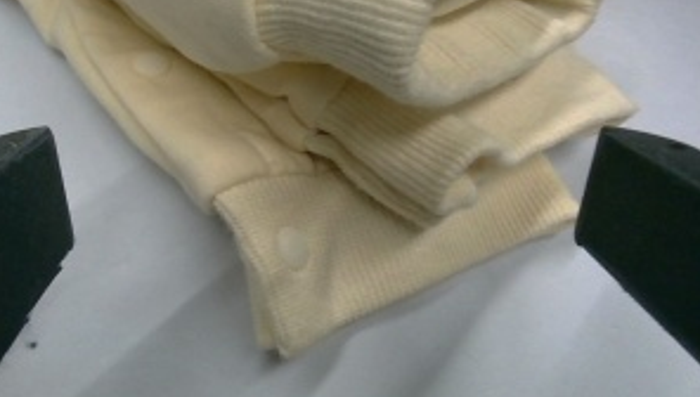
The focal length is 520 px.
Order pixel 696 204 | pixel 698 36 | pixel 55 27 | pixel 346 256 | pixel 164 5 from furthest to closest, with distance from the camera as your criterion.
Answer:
pixel 698 36 → pixel 55 27 → pixel 346 256 → pixel 164 5 → pixel 696 204

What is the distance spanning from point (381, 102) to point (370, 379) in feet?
0.19

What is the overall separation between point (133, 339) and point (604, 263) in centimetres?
9.3

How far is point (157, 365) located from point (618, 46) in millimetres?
180

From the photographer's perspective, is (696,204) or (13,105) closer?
(696,204)

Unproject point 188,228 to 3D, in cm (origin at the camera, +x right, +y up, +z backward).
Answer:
(-4.1, -0.7, -12.6)

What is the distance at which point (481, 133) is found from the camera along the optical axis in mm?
103

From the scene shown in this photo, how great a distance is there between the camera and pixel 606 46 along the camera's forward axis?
186 millimetres

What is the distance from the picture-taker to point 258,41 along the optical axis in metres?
0.09

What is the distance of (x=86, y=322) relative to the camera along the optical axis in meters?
0.11

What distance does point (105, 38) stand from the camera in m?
0.13

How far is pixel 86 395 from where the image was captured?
0.10 m

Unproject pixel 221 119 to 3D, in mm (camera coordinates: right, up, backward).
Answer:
(-31, 19, -119)

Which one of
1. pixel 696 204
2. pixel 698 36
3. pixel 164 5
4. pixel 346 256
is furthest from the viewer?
pixel 698 36

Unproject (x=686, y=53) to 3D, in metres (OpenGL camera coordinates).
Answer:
(0.118, 0.052, -0.191)

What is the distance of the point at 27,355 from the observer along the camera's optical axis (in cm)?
10.4

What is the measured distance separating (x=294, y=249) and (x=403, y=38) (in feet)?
0.17

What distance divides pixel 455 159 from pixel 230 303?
0.06 metres

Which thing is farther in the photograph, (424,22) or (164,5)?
(164,5)

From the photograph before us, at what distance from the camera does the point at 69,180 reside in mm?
127

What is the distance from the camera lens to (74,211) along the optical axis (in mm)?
123

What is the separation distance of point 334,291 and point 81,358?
56mm

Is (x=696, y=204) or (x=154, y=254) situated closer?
(x=696, y=204)
